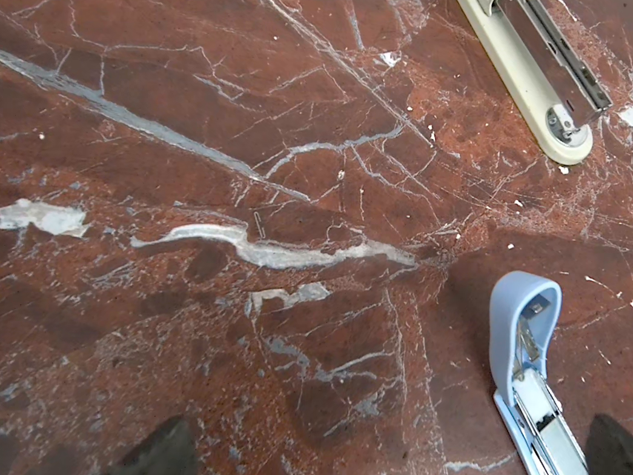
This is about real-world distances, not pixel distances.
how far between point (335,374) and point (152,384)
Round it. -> approx. 7 centimetres
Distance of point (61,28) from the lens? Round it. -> approx. 22 centimetres
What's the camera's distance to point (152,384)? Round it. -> approx. 18 centimetres
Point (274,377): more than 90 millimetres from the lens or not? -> yep
